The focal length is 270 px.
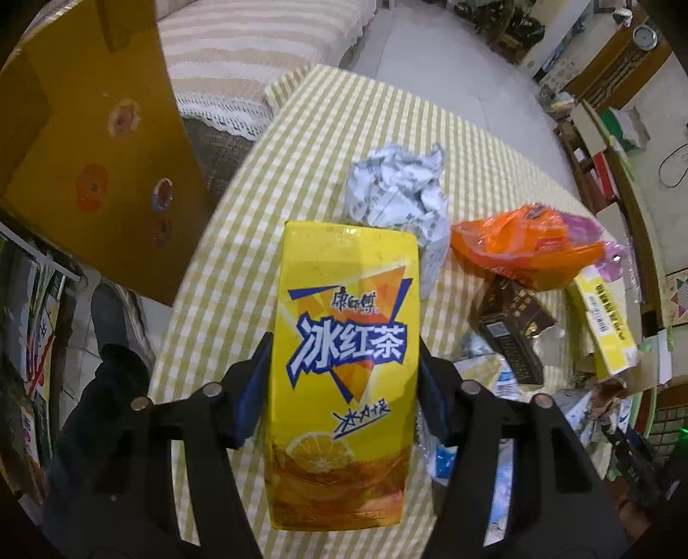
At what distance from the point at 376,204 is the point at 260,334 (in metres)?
0.088

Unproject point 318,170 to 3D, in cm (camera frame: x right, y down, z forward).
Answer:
(-1.6, -6.8, 17.1)

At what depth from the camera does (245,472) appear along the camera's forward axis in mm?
105

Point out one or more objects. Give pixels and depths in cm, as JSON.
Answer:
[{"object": "yellow tea carton", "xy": [344, 366], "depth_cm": 8.8}]

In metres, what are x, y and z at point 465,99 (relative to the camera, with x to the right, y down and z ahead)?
(0.625, -0.871, 1.038)

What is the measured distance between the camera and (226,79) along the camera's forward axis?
25.6cm

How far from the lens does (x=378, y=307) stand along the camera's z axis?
9.5 centimetres

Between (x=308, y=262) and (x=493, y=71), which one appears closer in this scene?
(x=308, y=262)

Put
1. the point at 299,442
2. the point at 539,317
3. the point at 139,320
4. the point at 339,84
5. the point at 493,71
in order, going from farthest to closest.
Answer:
the point at 493,71 > the point at 139,320 > the point at 339,84 > the point at 539,317 > the point at 299,442

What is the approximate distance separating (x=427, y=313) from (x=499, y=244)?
0.060m

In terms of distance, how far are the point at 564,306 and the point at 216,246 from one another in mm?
295

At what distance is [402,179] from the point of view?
0.125 m

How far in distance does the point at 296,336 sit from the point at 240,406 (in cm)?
3.1

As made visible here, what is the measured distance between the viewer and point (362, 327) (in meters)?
0.092

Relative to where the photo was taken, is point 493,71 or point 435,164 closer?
point 435,164

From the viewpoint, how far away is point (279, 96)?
23.9 centimetres

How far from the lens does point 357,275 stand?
3.83 inches

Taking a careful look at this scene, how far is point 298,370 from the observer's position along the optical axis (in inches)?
3.36
